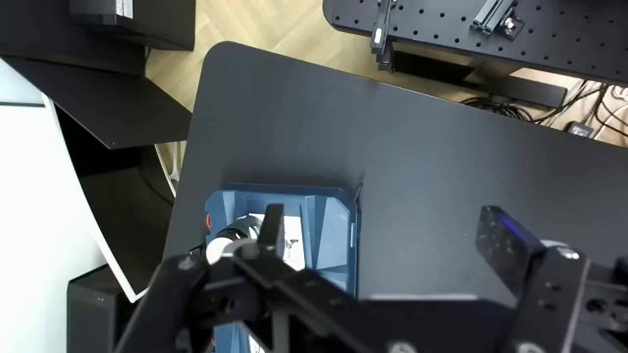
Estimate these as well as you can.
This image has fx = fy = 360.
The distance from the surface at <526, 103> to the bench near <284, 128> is 75.3 cm.
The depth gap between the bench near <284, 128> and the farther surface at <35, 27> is 39.6 cm.
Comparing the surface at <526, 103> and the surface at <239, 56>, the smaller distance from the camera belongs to the surface at <239, 56>.
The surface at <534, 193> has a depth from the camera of 60.7 cm.
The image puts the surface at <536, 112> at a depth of 104.3 cm.
